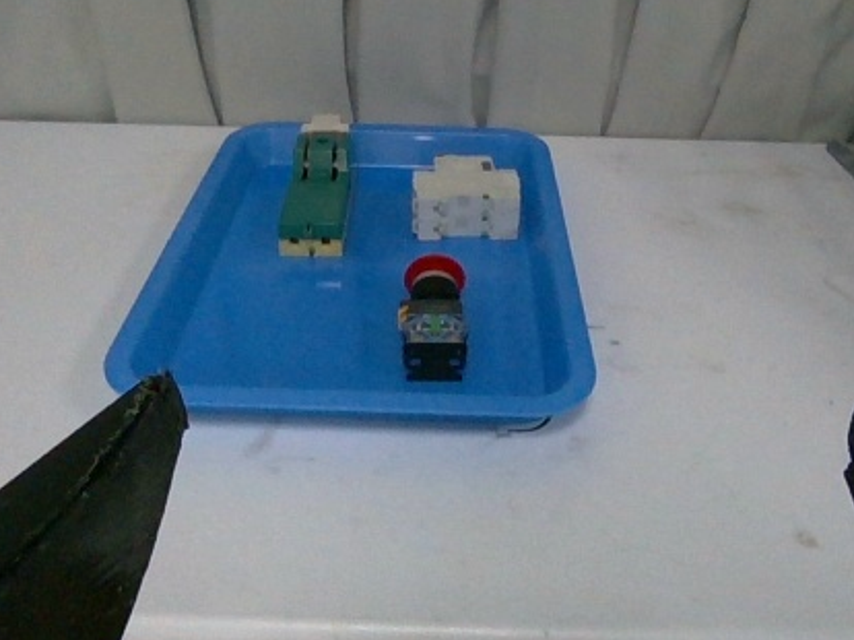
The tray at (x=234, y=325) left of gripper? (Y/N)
Y

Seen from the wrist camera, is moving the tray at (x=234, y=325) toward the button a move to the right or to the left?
right

